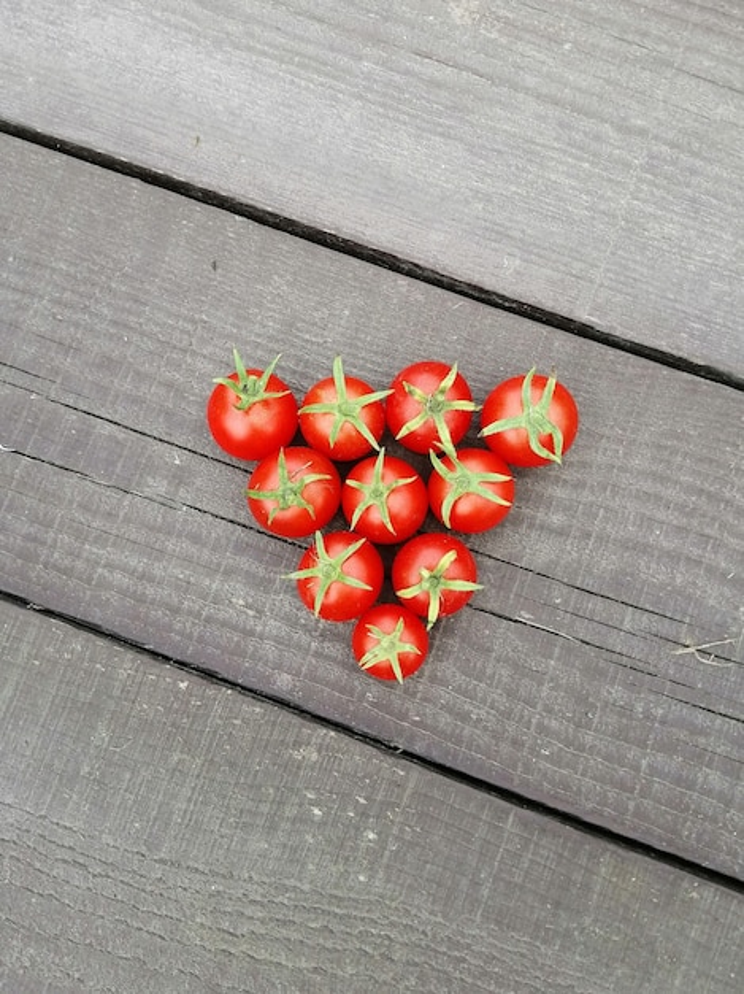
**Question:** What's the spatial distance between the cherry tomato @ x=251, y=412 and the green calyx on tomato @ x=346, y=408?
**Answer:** About 31 mm.

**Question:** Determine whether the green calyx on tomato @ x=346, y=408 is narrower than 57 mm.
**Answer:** Yes.

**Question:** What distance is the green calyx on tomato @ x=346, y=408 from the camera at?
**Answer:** About 439 mm.

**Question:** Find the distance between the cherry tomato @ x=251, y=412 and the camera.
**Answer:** About 448 mm.

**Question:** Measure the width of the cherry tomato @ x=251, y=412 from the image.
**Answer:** About 28 mm.

